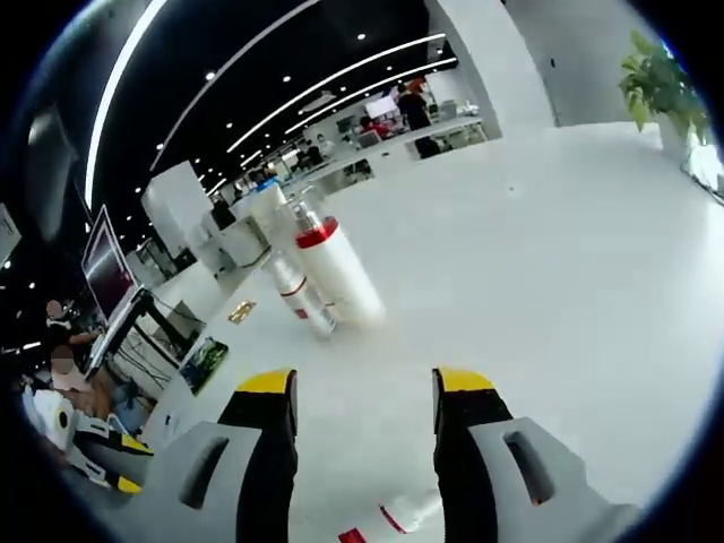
1. I'd like to know the width of the white red-labelled bottle located at x=302, y=299. Use a full sentence.
Side to side, the width of the white red-labelled bottle located at x=302, y=299 is about 0.035 m.
2. What's the range from the camera to the white red-labelled bottle located at x=302, y=299? Use a full sentence.
The distance between the lens and the white red-labelled bottle located at x=302, y=299 is 0.248 m.
